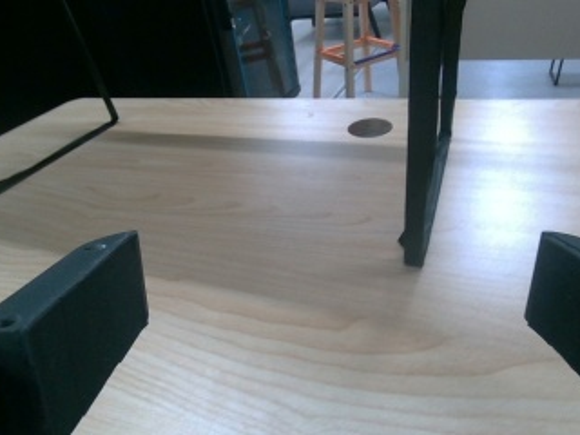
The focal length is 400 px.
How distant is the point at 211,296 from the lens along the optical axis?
0.991 ft

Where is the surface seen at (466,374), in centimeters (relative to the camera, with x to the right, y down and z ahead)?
(10.2, 9.0, 22.3)

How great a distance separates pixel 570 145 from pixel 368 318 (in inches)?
11.60

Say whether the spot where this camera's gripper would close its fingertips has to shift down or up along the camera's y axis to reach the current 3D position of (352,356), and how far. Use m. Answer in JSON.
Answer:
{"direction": "down", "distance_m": 0.081}

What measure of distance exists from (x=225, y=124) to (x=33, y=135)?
1.058 feet

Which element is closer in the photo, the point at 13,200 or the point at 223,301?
the point at 223,301

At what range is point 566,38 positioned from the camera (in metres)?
1.21

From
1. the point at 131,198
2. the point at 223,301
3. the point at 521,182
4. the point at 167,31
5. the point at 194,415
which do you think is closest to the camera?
the point at 194,415

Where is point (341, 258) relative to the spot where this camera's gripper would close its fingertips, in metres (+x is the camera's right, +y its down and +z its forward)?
(0.029, 0.026, 0.204)

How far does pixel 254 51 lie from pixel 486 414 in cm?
176.7

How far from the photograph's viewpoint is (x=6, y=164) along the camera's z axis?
0.54 m

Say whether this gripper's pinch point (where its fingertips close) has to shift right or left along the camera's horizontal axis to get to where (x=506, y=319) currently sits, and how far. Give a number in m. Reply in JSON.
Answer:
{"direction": "right", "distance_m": 0.126}

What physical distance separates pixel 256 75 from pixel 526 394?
5.805 feet

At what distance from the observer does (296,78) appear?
83.37 inches

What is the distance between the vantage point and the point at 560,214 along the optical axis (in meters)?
0.31

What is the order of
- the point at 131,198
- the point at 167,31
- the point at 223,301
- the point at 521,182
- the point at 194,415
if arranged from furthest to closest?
the point at 167,31, the point at 131,198, the point at 521,182, the point at 223,301, the point at 194,415

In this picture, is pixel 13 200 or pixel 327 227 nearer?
pixel 327 227

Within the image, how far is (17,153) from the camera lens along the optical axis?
0.57 metres

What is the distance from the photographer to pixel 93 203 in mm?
431

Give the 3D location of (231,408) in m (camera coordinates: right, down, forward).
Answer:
(-0.034, 0.110, 0.227)

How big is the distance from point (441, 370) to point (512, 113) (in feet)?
1.19

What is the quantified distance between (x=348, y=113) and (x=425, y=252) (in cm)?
28.7

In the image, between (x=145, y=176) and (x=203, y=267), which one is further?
(x=145, y=176)

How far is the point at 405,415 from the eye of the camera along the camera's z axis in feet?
0.70

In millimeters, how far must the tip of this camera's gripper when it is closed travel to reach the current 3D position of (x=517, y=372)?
177

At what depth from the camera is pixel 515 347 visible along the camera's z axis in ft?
0.76

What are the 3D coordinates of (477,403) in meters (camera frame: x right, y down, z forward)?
(0.102, 0.101, 0.210)
